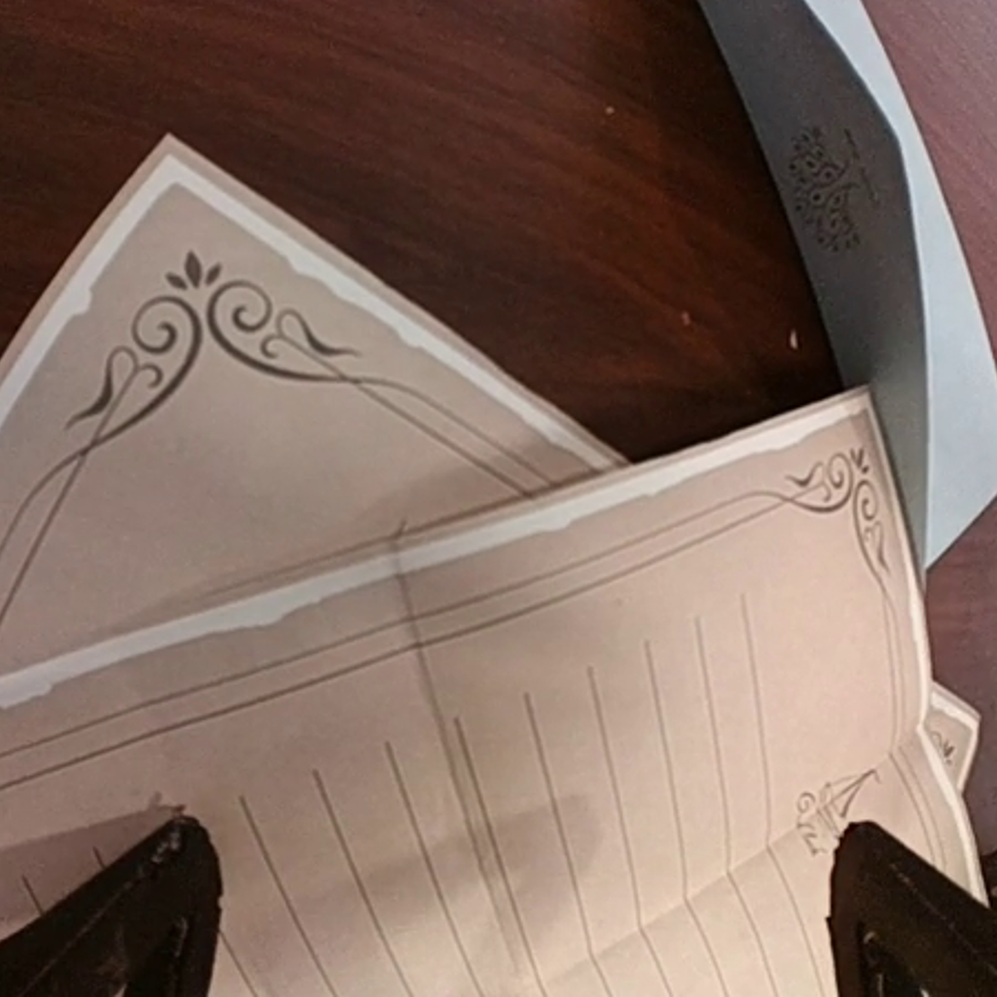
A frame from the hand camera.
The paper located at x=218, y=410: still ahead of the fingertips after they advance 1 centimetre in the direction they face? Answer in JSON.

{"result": true}

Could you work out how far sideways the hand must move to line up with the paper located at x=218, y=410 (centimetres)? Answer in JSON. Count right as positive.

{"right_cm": -4.5}

